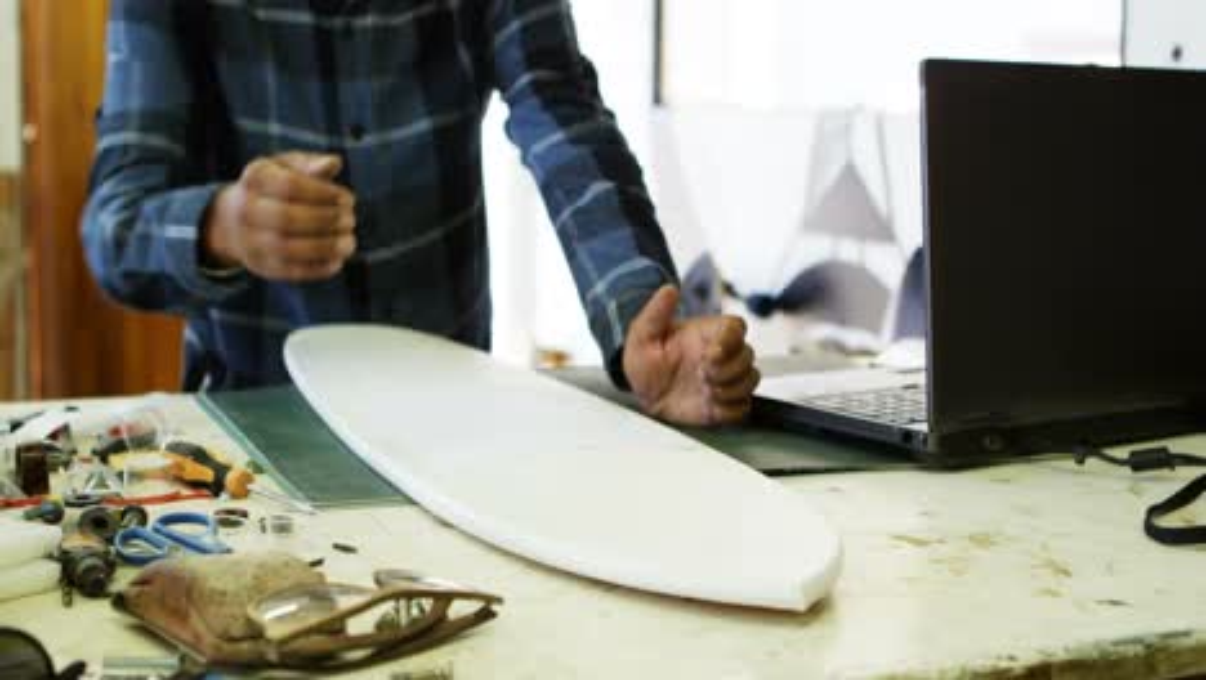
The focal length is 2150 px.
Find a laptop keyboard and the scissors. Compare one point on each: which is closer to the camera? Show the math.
Laptop keyboard: pixel (877, 403), depth: about 167.9 cm
Scissors: pixel (168, 539), depth: about 129.7 cm
Depths: 129.7 < 167.9
Closer: scissors
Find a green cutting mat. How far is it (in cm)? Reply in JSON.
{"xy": [297, 446], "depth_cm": 156.8}
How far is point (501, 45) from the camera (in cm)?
205.4
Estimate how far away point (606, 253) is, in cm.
187.7
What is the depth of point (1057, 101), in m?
1.587
